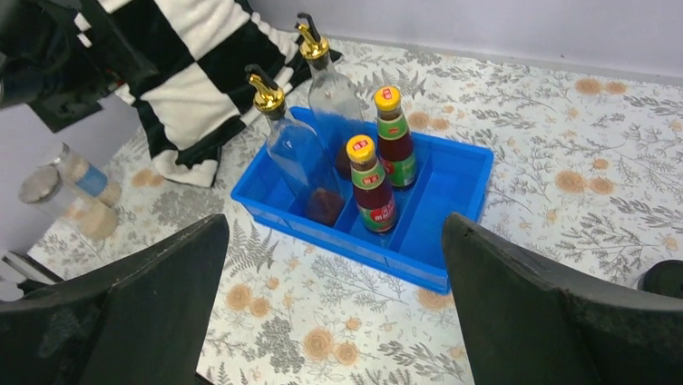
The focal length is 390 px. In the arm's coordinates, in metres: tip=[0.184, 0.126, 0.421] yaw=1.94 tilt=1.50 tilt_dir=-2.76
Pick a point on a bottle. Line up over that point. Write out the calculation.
Bottle: at (295, 148)
Spot straight below the gripper: (416, 377)
Offset right in the image ≈ -0.104 m
Offset up in the image ≈ 0.230 m
Image right, in the arm's axes = (cos(yaw), sin(yaw)) = (cos(1.94), sin(1.94)) = (-0.361, 0.933)
Image up, in the arm's axes = (-sin(yaw), cos(yaw)) = (-0.933, -0.361)
Move = offset right * image right + offset up * image up = -0.104 * (-0.361, 0.933) + 0.230 * (-0.933, -0.361) = (-0.177, -0.180) m
Goal = tip + move = (0.184, 0.126) + (-0.177, -0.180) = (0.007, -0.054) m
Length of the move = sqrt((-0.177)^2 + (-0.180)^2) = 0.252 m
Already lined up (within 0.02 m)? 0.252 >= 0.02, so no
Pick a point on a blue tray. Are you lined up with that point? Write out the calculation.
Blue tray: at (388, 257)
Spot straight below the gripper: (416, 377)
Offset right in the image ≈ -0.014 m
Offset up in the image ≈ 0.125 m
Image right, in the arm's axes = (cos(yaw), sin(yaw)) = (cos(1.94), sin(1.94)) = (-0.361, 0.933)
Image up, in the arm's axes = (-sin(yaw), cos(yaw)) = (-0.933, -0.361)
Move = offset right * image right + offset up * image up = -0.014 * (-0.361, 0.933) + 0.125 * (-0.933, -0.361) = (-0.112, -0.058) m
Goal = tip + move = (0.184, 0.126) + (-0.112, -0.058) = (0.072, 0.068) m
Length of the move = sqrt((-0.112)^2 + (-0.058)^2) = 0.126 m
Lined up (within 0.02 m)? 0.126 >= 0.02, so no
